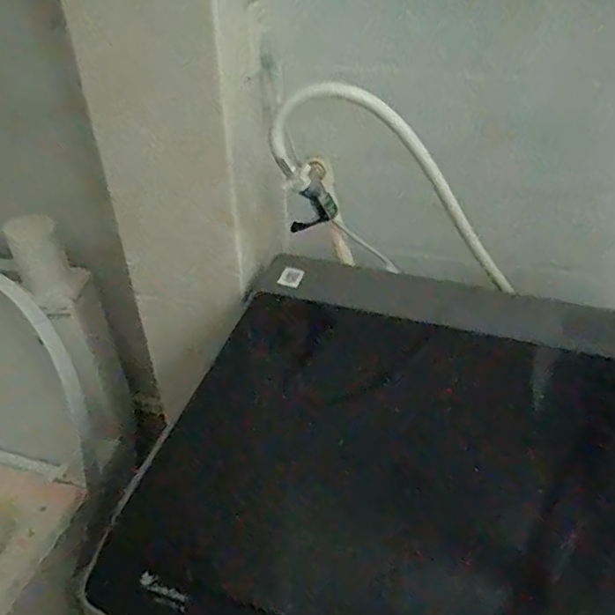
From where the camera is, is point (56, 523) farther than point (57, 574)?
No

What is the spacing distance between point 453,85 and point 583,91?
0.18m

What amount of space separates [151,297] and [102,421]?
37.8 cm

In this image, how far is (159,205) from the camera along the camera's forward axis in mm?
790

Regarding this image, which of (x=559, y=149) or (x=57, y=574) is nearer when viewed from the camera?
(x=559, y=149)

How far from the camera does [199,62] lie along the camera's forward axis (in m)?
0.66

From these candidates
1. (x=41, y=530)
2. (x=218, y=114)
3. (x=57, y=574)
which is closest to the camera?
(x=218, y=114)

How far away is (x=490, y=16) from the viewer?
0.78m

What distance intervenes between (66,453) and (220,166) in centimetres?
74.4

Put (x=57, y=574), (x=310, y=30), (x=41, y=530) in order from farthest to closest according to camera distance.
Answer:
(x=57, y=574)
(x=41, y=530)
(x=310, y=30)

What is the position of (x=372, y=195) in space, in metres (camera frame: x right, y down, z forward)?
(0.111, -0.192, 0.971)

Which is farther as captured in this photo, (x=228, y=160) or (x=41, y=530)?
(x=41, y=530)

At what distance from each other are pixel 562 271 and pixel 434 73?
0.36 m

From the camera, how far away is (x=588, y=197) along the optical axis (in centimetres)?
85.5

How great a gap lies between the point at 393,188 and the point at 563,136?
0.888 ft

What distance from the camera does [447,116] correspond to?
2.822 feet

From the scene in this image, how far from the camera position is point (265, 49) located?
73.4 cm

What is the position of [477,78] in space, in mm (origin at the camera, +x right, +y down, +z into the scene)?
(246, -332, 826)

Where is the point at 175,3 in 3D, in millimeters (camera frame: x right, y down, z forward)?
(-148, -341, 638)

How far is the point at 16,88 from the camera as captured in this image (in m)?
1.22

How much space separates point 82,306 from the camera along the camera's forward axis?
1.08m

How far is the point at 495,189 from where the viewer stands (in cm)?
89.1

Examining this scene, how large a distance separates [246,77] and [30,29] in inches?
22.53
